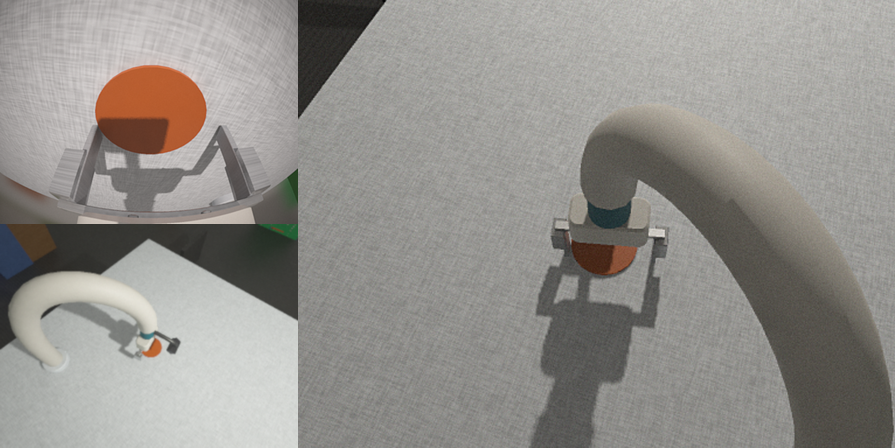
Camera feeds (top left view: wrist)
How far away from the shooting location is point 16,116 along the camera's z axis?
4.27 inches

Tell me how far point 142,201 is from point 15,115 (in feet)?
0.88

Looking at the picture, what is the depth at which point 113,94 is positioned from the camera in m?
0.09

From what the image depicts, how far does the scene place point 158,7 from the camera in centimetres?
6.1

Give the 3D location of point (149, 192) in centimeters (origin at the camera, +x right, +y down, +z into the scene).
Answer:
(0.1, 13.7, 21.4)

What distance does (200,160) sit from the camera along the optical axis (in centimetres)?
15.0

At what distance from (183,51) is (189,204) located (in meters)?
0.34

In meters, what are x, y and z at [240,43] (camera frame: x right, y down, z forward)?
(0.060, -0.044, 0.070)

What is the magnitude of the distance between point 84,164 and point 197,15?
4.47 inches

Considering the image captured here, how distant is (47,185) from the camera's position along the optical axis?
24.2cm

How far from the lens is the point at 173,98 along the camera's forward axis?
0.09m

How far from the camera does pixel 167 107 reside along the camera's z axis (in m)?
0.10

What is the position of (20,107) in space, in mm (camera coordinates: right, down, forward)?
(-130, -4, 101)

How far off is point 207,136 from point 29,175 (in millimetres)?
371

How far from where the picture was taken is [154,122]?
0.348 ft

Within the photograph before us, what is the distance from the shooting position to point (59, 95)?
95mm
